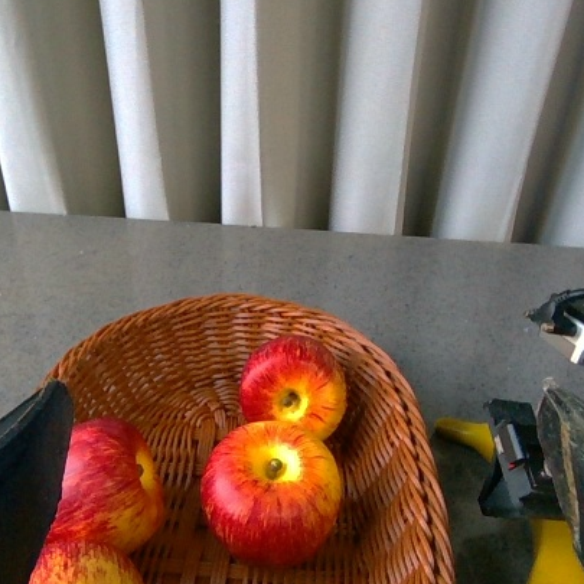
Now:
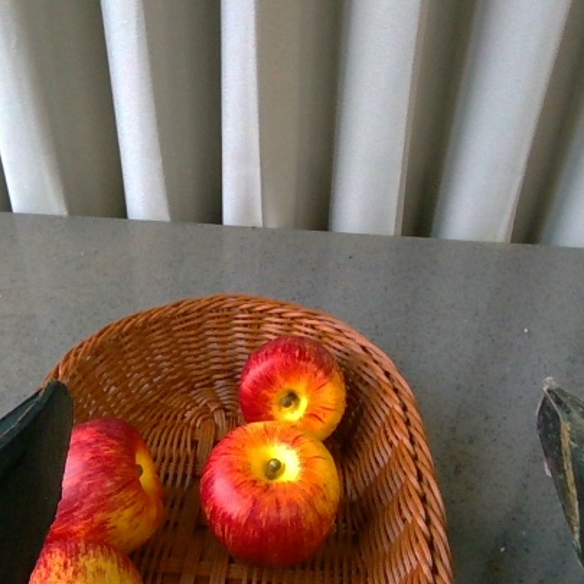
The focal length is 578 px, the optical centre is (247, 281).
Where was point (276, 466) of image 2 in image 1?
[277, 466]
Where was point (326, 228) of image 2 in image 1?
[326, 228]
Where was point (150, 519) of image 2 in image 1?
[151, 519]
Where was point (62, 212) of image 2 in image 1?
[61, 211]
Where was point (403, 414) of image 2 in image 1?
[404, 414]
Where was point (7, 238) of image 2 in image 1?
[6, 237]
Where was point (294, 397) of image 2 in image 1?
[295, 396]
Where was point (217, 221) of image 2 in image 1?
[216, 220]
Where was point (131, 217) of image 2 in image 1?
[130, 216]
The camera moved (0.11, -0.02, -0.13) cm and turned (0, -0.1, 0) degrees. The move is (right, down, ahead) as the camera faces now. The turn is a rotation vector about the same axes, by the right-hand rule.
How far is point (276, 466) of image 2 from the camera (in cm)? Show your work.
Same point in image 1: (277, 466)
Lens distortion: small
With the camera's turn undone = (277, 466) rotated by (0, 0.1, 0) degrees = (278, 466)
Parallax in x = 278 − 276 = 2 px, too small to triangulate
Estimated depth ≈ 30.5 cm
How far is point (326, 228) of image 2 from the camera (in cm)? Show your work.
Same point in image 1: (326, 228)
Lens distortion: small
With the camera's turn undone = (326, 228) rotated by (0, 0.1, 0) degrees = (327, 228)
Parallax in x = 327 − 326 = 1 px, too small to triangulate
Estimated depth ≈ 73.4 cm
